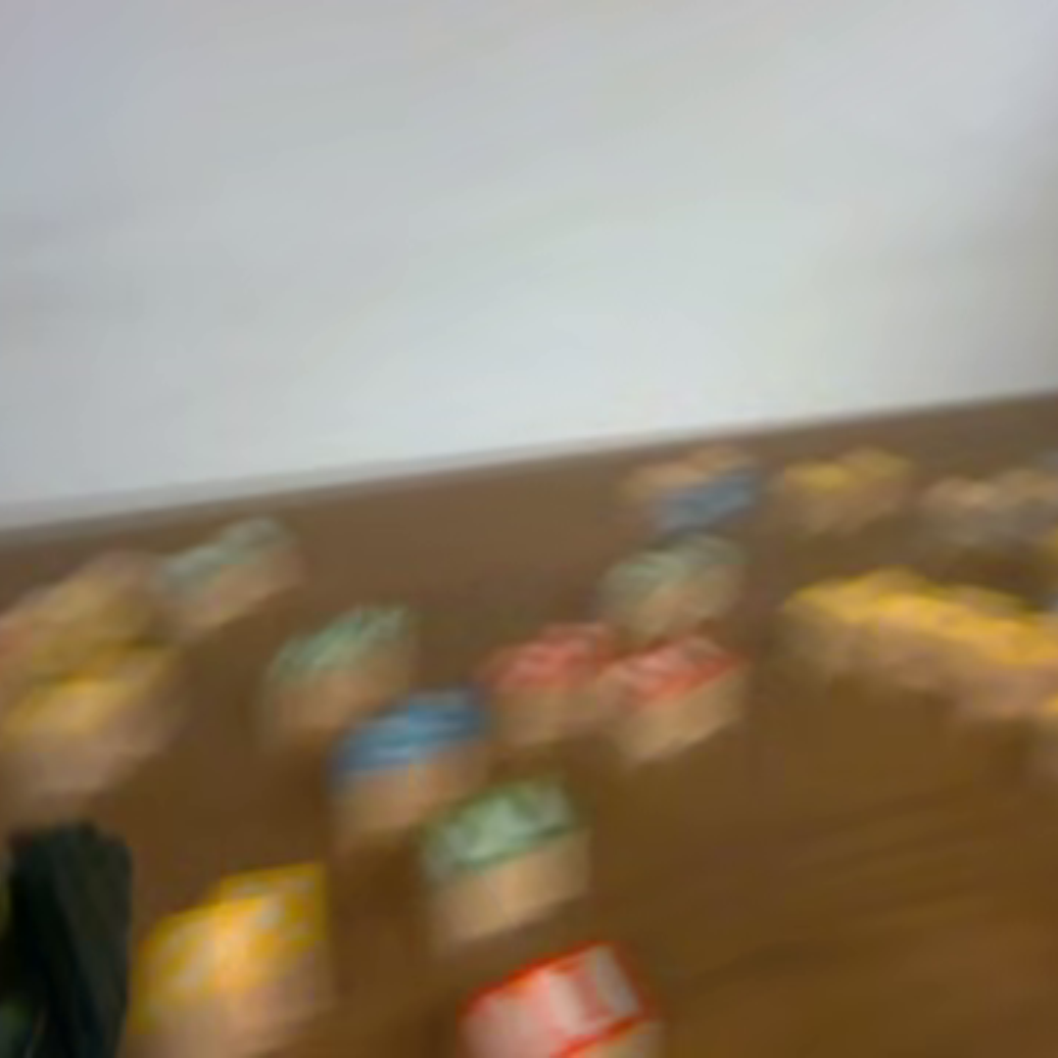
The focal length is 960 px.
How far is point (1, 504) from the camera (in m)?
0.564
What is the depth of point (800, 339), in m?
0.712
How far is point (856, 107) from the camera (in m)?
0.641
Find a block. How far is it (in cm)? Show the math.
Pixel: (568, 1009)
Edges: (471, 1000), (642, 1000)
Size in pixels = 642 − 471 = 171 px
True size ≈ 5.2 cm
Distance from the camera = focal length × true size / size in pixels = 960 × 5.2 / 171 = 29.2 cm
